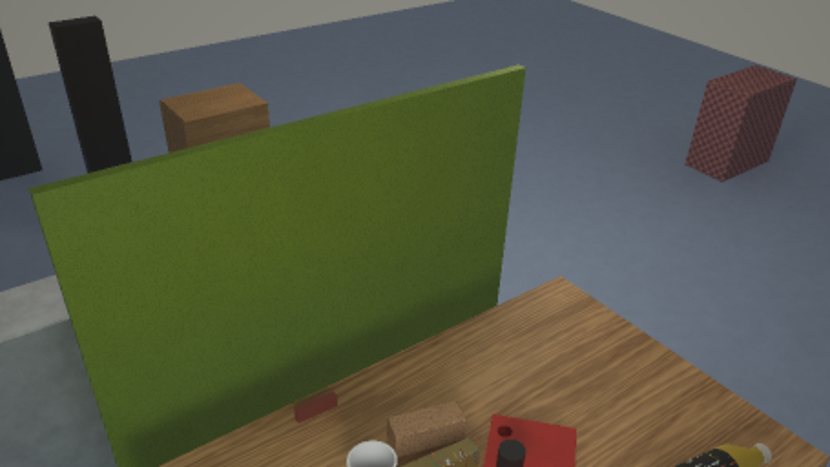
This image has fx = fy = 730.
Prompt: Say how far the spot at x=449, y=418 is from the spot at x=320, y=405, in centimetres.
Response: 21

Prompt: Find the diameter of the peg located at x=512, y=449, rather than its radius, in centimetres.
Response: 4

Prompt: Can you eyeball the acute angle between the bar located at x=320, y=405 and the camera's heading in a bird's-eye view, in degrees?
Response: 55

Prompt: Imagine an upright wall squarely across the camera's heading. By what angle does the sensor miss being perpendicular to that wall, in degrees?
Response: 57

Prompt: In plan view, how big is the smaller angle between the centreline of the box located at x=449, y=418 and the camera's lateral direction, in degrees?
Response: 20

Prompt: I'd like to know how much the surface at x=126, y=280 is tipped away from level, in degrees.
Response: 90

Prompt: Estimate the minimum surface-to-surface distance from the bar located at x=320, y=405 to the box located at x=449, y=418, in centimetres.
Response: 10

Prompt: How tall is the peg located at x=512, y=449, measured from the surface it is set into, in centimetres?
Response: 4

